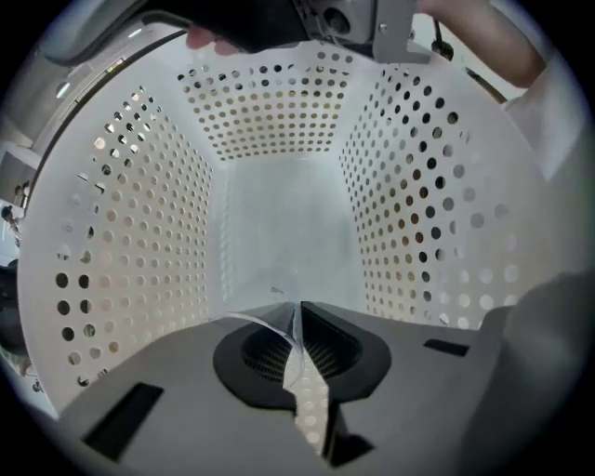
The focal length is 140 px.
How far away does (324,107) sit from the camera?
14.8 cm

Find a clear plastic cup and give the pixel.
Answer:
(252, 321)

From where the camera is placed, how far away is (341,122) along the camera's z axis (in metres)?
0.169

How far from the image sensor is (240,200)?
0.807 ft

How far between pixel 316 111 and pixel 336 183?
12.6cm

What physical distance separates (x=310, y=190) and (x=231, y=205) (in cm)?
14.8

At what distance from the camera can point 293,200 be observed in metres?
0.245

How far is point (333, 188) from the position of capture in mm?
245

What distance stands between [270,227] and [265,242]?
27 millimetres

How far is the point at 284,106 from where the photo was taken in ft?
0.480

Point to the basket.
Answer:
[139, 233]

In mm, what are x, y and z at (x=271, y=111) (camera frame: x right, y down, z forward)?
(-33, -169, 151)

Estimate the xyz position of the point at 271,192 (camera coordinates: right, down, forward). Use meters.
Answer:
(-0.045, -0.078, 0.247)

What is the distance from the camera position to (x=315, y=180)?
0.811ft

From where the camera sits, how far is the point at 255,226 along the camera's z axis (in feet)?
0.786

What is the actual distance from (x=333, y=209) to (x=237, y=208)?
0.173 meters
